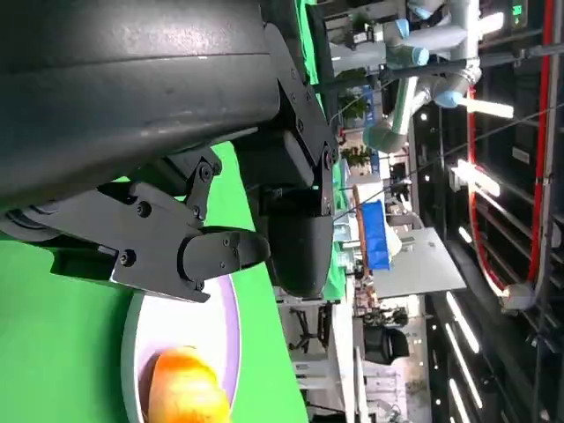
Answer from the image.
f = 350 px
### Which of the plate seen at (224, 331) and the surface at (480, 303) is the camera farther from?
surface at (480, 303)

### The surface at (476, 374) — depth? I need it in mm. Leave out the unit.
5070

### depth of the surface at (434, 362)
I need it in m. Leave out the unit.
5.427

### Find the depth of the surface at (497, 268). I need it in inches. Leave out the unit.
220.1

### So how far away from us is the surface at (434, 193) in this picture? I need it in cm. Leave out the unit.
597.8

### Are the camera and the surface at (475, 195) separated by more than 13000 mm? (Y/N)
N

